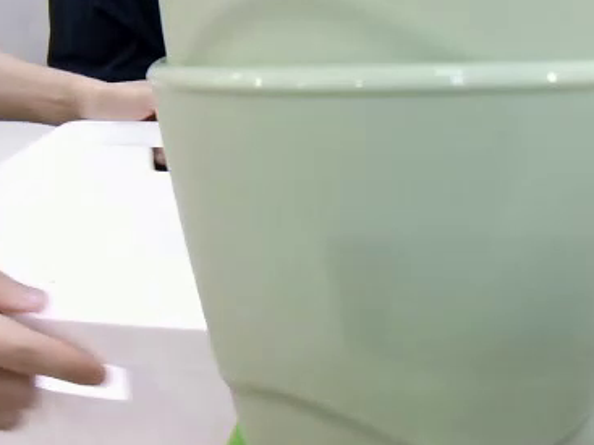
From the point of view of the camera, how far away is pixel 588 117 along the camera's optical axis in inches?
2.31

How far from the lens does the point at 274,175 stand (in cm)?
6.8

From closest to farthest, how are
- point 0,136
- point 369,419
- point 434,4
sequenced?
point 434,4
point 369,419
point 0,136

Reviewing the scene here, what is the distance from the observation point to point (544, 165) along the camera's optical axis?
0.199ft

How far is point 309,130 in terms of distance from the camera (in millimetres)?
64

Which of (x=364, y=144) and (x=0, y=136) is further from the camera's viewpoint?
(x=0, y=136)

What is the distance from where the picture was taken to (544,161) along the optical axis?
2.38 inches

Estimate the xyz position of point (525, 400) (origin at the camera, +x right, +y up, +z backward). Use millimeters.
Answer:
(31, -25, -75)

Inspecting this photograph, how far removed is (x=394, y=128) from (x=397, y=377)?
0.033m

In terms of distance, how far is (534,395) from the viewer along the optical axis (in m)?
0.075

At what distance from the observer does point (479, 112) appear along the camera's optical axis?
0.058 meters

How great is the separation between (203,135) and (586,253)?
0.164 ft

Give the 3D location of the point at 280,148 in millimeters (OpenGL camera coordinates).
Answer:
(-2, 8, -66)

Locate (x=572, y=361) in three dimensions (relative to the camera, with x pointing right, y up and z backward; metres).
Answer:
(0.038, -0.020, -0.074)

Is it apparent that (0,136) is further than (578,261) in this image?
Yes

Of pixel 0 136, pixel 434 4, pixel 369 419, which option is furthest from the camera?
pixel 0 136

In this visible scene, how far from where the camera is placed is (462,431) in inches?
3.04

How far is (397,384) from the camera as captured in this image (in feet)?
0.246

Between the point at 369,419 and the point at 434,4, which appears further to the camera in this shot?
the point at 369,419

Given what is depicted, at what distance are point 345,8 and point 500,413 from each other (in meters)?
0.057

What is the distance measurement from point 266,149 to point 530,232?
32mm
